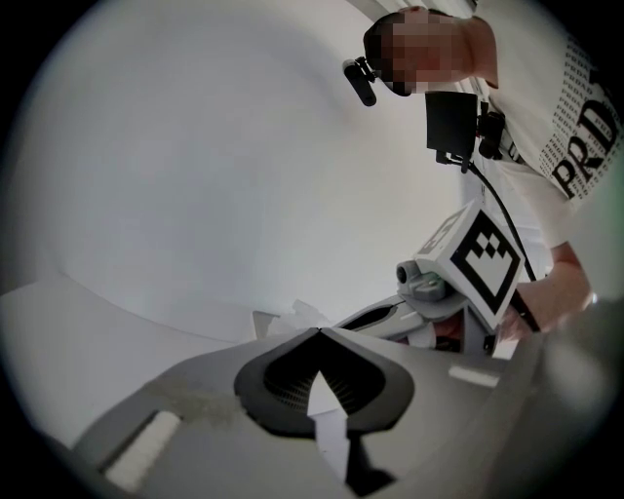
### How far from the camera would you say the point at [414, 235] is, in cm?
~45.7 centimetres

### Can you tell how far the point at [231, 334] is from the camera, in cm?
~19.7 centimetres

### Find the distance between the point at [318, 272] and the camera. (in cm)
~27.2 centimetres

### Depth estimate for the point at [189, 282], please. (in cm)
~16.7 centimetres

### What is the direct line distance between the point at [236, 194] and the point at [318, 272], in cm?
~18.9 centimetres

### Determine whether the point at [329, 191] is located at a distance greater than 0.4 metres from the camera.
no

